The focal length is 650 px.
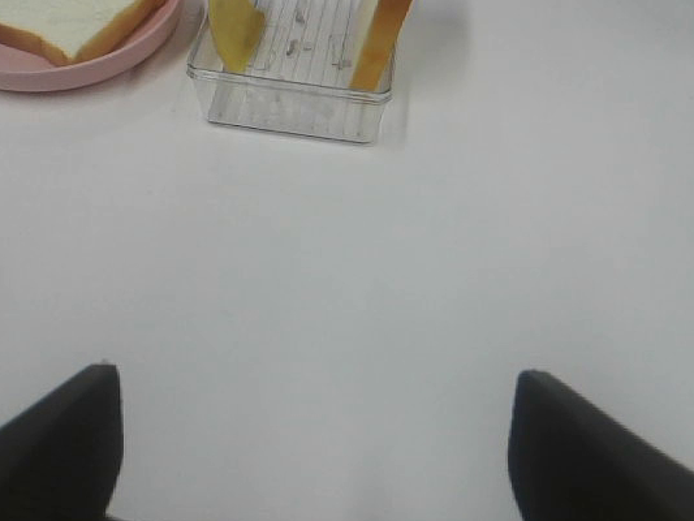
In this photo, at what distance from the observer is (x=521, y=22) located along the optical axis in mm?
527

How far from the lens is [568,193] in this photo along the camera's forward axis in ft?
1.419

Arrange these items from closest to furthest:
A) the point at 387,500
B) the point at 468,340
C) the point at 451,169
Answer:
the point at 387,500 < the point at 468,340 < the point at 451,169

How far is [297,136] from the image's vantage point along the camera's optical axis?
443mm

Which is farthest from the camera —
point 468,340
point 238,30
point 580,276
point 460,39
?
point 460,39

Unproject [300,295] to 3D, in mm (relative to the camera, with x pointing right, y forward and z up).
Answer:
(-27, 375, -20)

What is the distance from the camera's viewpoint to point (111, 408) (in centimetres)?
11.1

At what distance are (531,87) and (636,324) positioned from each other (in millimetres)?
196

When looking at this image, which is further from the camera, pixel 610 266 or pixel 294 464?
pixel 610 266

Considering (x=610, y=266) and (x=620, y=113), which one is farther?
(x=620, y=113)

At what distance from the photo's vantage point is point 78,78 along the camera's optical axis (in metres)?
0.434

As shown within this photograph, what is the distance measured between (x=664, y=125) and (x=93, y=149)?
39.6cm

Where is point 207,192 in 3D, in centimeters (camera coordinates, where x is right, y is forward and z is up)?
(-8.9, 41.1, 4.4)

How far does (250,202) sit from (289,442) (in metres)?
0.155

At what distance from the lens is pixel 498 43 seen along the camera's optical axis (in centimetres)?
51.1

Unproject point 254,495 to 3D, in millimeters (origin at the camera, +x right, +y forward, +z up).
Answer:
(-44, 314, -112)

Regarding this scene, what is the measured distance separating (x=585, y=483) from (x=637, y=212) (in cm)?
37.0

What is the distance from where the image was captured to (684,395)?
360 mm

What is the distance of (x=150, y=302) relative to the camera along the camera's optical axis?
36.5 cm

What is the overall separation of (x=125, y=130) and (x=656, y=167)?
1.179 feet

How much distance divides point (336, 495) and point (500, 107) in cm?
29.5

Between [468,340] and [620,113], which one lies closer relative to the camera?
[468,340]

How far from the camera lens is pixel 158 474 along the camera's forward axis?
31.6cm
